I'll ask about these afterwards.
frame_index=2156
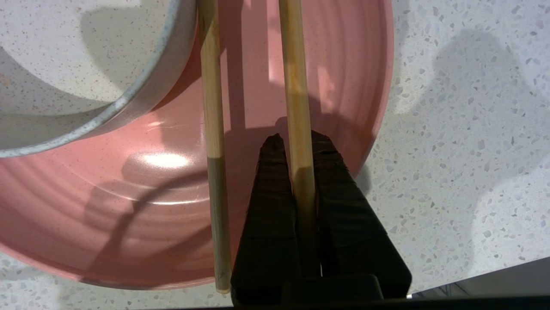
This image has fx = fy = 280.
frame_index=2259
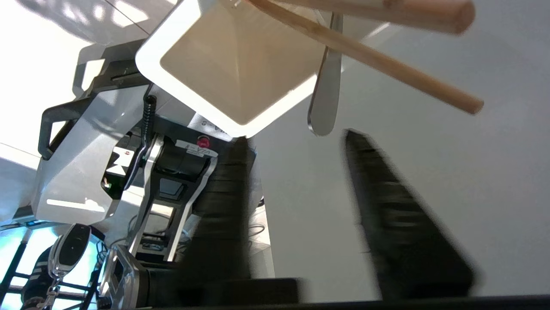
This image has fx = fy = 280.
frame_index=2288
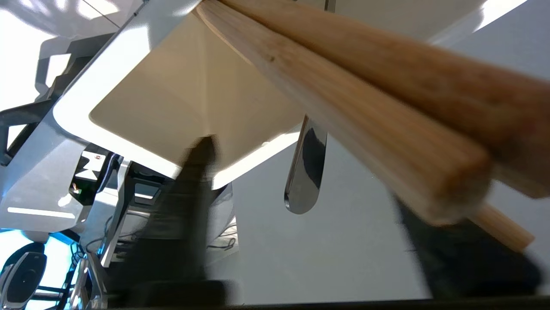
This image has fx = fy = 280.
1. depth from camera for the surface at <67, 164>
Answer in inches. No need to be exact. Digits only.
23
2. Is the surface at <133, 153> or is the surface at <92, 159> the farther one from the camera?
surface at <92, 159>
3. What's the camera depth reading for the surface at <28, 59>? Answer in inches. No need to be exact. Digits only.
25
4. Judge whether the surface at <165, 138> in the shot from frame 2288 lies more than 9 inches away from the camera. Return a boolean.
false
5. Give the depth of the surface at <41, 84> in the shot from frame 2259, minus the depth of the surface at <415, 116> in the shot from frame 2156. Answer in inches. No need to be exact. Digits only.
23
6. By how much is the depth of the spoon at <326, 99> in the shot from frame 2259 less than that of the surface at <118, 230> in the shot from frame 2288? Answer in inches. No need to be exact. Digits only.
22
